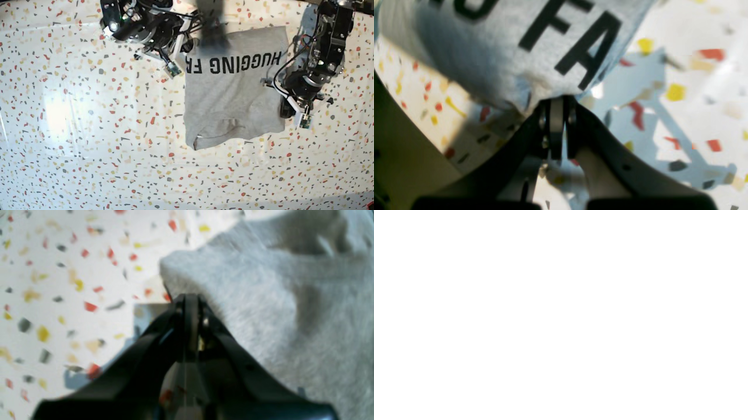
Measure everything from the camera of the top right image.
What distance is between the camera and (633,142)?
11.3 centimetres

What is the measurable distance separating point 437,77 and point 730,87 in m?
0.234

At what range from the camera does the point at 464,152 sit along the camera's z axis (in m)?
0.148

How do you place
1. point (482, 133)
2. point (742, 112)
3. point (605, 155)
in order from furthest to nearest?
point (482, 133) > point (742, 112) > point (605, 155)

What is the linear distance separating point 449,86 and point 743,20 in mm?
230

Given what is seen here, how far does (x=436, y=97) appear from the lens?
0.509 ft

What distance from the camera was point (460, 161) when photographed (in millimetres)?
149

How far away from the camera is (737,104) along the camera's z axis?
0.319 feet

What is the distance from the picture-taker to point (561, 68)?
0.109 metres

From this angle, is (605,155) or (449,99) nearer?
(605,155)

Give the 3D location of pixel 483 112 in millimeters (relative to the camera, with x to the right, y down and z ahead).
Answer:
(-69, 6, 141)

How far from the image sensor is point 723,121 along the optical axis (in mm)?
99

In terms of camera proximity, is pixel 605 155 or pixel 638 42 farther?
pixel 638 42

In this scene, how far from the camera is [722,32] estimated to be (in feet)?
0.328

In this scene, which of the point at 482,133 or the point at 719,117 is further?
the point at 482,133

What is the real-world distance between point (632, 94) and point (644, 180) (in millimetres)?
73

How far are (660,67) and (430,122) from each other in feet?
0.678

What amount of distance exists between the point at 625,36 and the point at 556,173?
114mm

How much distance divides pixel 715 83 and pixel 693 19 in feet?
0.144

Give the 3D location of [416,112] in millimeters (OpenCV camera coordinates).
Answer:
(-149, 7, 162)

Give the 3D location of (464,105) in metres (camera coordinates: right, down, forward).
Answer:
(-0.089, 0.000, 0.147)

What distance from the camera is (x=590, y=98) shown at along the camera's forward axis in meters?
0.113

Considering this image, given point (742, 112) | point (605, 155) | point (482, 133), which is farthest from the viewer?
point (482, 133)
